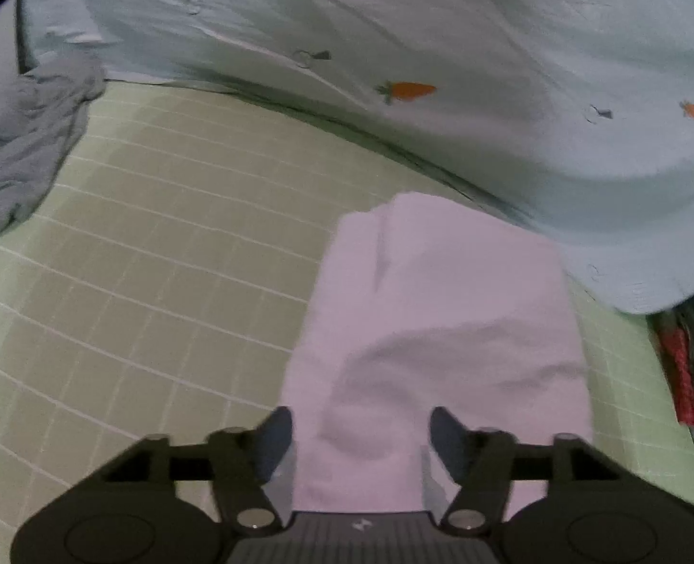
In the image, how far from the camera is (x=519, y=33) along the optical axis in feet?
1.023

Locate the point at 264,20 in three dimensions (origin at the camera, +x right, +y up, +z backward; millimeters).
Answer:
(-102, 321, -342)

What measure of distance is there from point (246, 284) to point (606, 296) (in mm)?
581

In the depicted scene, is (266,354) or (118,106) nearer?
(266,354)

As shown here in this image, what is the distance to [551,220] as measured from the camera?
0.513 m

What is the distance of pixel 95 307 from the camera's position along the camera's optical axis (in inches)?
8.73

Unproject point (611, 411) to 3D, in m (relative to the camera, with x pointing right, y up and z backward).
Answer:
(0.350, -0.160, -0.355)

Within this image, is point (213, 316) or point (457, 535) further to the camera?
point (213, 316)

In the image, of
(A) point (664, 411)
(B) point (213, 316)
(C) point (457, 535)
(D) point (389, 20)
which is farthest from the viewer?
(A) point (664, 411)

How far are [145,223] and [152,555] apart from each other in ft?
0.998

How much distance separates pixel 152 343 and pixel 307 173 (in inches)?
10.67

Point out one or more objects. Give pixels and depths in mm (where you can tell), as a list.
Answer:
- pale pink garment (438, 327)
- crumpled grey garment (22, 140)
- green gridded sheet (161, 250): 274 mm

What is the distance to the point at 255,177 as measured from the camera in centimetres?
37.6

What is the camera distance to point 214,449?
83mm

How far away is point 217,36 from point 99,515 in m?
0.498

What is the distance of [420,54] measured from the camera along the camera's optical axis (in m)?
0.356

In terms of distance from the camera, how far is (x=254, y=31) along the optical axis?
356 millimetres

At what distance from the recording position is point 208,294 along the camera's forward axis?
0.872 feet
